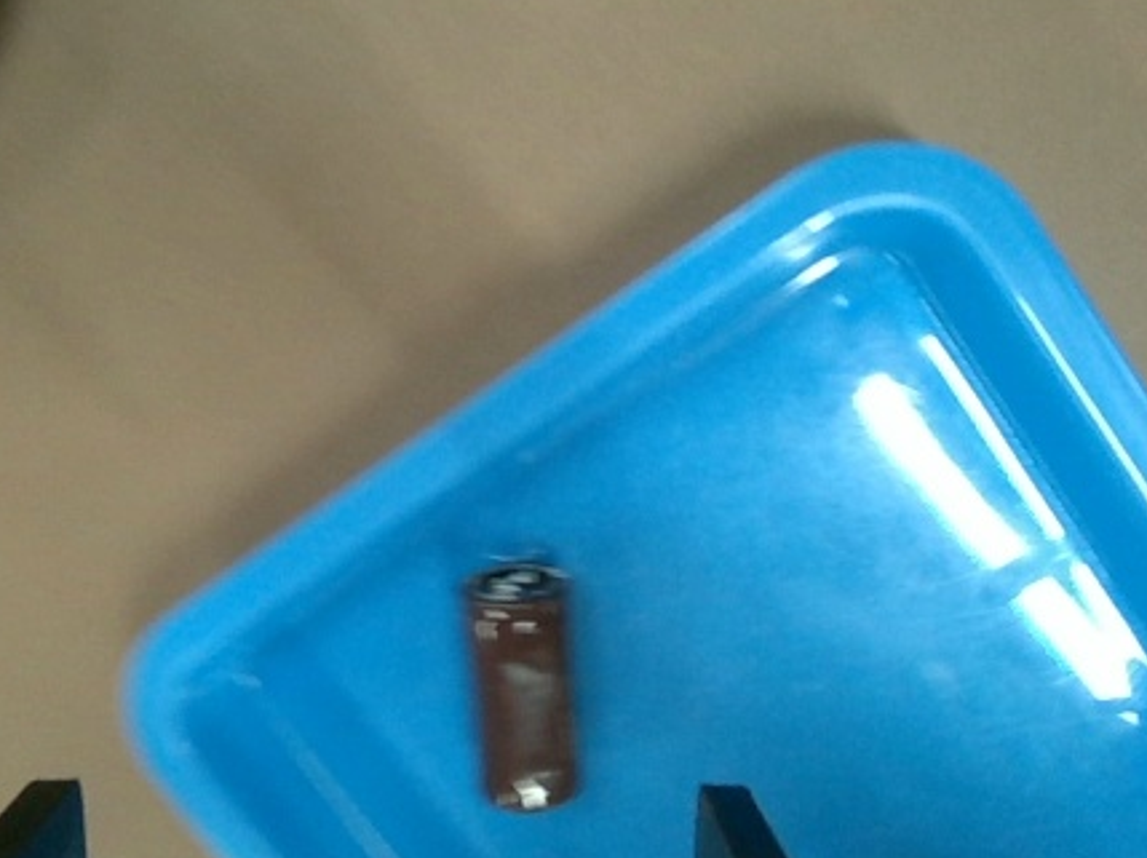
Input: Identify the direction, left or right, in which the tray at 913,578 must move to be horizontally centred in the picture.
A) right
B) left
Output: B) left
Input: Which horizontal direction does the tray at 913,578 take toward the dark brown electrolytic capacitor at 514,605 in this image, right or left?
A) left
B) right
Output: A) left
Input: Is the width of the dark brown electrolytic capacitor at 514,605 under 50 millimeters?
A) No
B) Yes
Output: B) Yes
